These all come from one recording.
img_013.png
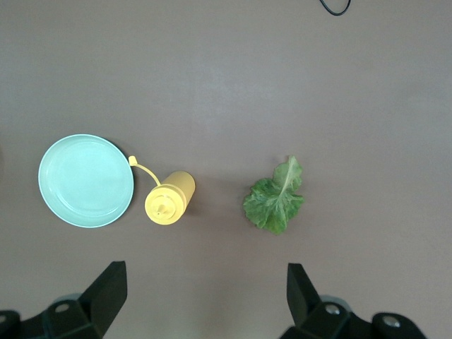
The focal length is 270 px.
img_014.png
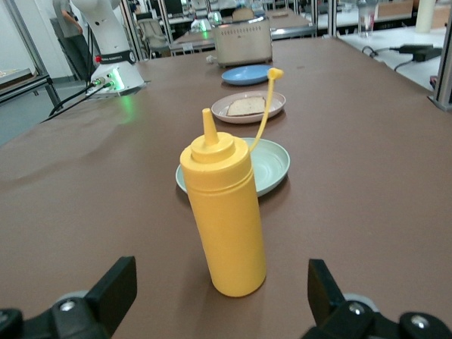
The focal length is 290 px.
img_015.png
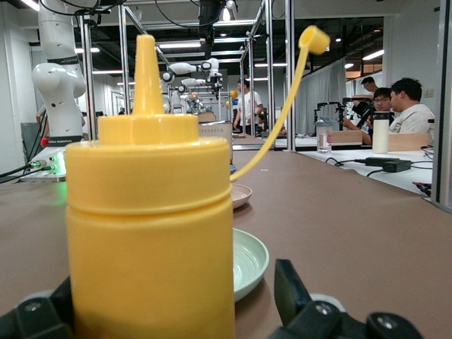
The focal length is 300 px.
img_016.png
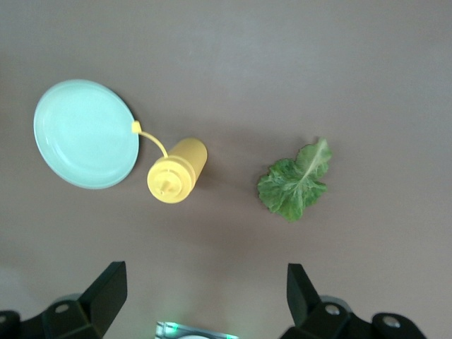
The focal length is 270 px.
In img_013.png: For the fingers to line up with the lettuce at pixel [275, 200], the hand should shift 116 millimetres to the right.
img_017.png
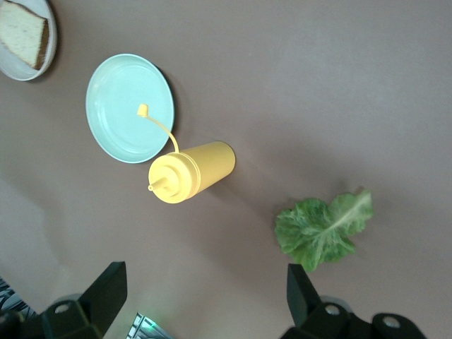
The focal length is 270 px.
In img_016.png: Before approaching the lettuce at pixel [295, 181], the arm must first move 141 millimetres to the right and 0 millimetres up.
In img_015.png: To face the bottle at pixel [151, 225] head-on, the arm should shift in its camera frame up.
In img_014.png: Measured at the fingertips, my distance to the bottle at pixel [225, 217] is 92 millimetres.
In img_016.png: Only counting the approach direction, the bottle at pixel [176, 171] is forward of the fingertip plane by 205 millimetres.
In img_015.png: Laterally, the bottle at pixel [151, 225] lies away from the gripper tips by 8 millimetres to the left.
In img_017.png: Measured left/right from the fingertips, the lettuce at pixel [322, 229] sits 162 millimetres to the right.
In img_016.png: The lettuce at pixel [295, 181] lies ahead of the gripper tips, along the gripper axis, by 348 millimetres.
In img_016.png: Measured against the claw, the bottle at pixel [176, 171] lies left.
